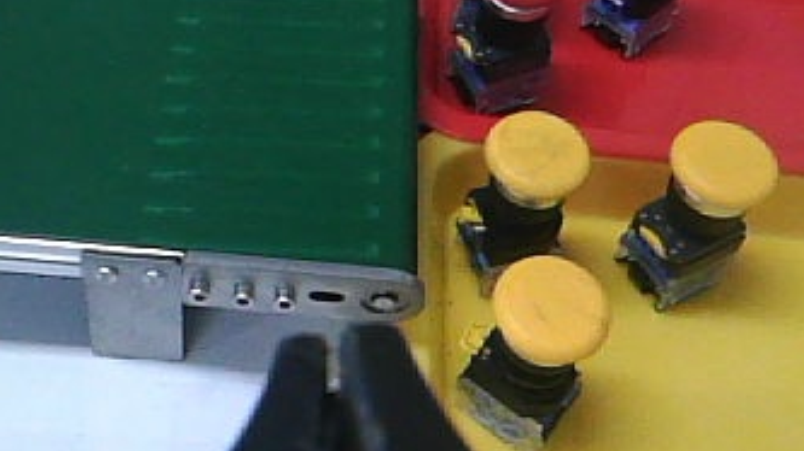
[request] With fingers that open to 2 centimeters, is the yellow button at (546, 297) too wide for the gripper to close around it? Yes or no?
[reply] yes
[request] Which way should someone move the yellow button so it appears centred left-to-right in the photo, with the camera unchanged?
[reply] left
